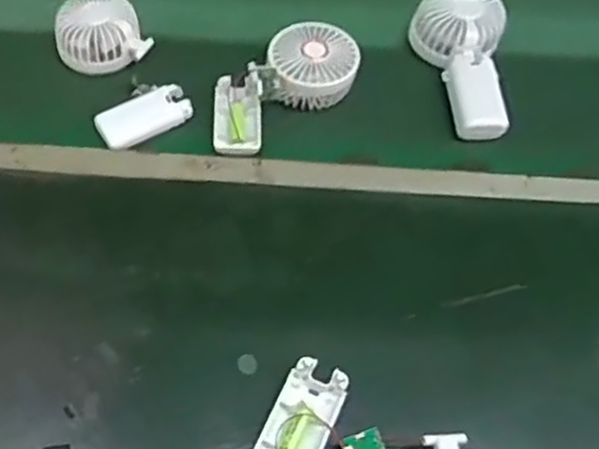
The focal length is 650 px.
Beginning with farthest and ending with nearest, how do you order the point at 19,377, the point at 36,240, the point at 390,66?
the point at 390,66 > the point at 36,240 > the point at 19,377

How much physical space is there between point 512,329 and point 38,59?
530 mm

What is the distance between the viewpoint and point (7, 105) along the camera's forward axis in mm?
667

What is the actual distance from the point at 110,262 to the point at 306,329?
0.578 ft

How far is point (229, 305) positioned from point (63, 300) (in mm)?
142

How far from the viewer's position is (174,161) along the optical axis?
24.71 inches

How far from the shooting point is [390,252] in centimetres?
58.5

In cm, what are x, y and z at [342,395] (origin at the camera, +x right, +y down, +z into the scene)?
(3.2, 13.4, 50.8)

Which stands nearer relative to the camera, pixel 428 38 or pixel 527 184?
pixel 527 184

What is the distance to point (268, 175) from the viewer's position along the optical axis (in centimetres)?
63.5

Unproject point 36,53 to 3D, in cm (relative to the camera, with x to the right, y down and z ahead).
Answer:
(-28.0, -18.2, 67.7)

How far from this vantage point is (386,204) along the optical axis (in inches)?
23.45

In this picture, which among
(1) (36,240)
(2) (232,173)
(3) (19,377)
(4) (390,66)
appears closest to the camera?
(3) (19,377)

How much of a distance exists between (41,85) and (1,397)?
0.355m

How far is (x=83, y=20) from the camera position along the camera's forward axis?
661mm

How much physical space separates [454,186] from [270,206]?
17.3 cm

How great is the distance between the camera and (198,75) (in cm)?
68.8

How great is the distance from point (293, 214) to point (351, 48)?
20.7cm

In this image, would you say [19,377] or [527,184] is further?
[527,184]

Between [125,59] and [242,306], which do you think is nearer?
[242,306]

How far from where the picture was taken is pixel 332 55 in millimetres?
694

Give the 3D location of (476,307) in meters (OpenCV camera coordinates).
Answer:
(0.142, 0.073, 0.582)

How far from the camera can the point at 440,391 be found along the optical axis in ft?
1.790
